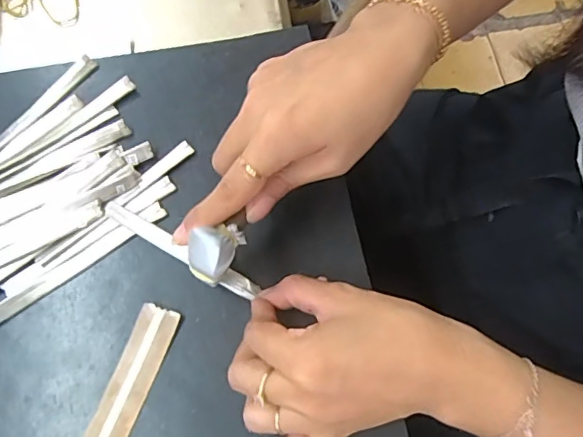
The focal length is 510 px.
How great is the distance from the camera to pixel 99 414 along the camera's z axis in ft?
1.006

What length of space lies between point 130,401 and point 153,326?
1.74 inches

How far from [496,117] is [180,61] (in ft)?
0.878

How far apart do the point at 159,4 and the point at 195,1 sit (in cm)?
3.0

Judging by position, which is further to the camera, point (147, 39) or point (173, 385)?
point (147, 39)

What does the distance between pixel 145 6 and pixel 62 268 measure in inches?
8.85

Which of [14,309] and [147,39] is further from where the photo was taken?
[147,39]

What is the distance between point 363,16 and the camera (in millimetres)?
285

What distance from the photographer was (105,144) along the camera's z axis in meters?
0.351

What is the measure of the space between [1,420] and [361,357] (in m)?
0.219

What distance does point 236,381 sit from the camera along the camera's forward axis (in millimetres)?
278

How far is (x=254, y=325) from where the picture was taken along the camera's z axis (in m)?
0.279

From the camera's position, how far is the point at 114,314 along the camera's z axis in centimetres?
32.4

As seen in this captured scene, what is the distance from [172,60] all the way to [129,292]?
6.77 inches

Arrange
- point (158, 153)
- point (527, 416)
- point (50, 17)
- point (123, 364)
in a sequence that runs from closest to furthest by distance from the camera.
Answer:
point (527, 416) → point (123, 364) → point (158, 153) → point (50, 17)

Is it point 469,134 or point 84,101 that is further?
point 469,134

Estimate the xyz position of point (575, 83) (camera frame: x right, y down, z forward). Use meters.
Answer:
(0.146, -0.070, 0.258)

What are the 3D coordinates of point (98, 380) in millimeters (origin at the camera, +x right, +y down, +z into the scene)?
(-116, 98, 312)

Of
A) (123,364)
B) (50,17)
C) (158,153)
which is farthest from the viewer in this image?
(50,17)

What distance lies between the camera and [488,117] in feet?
1.443

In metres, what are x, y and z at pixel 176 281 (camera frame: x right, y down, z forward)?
(-0.073, 0.040, 0.328)

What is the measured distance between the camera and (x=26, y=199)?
0.337m

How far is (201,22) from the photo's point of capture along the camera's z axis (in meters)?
0.416
